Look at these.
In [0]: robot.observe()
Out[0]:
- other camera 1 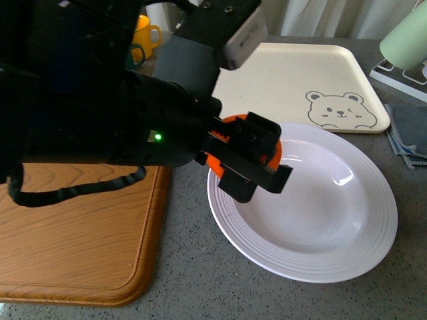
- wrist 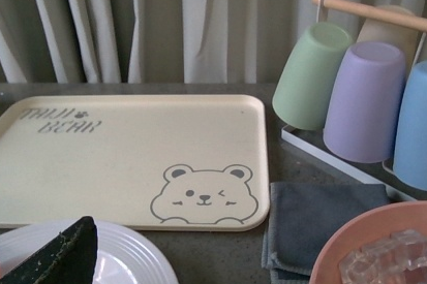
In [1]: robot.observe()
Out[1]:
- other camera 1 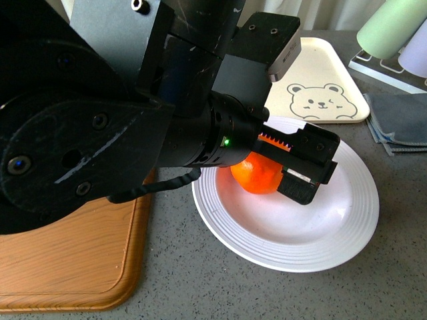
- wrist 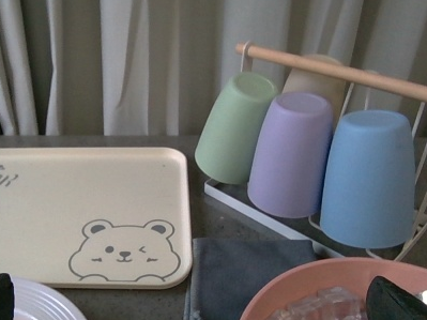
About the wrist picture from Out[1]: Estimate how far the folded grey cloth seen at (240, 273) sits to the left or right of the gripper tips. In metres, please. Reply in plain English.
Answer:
The off-center distance of the folded grey cloth seen at (240, 273) from the gripper centerline is 0.073 meters right.
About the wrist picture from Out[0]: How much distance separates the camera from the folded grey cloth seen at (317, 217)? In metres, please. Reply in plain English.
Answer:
The camera's distance to the folded grey cloth seen at (317, 217) comes out to 0.404 meters.
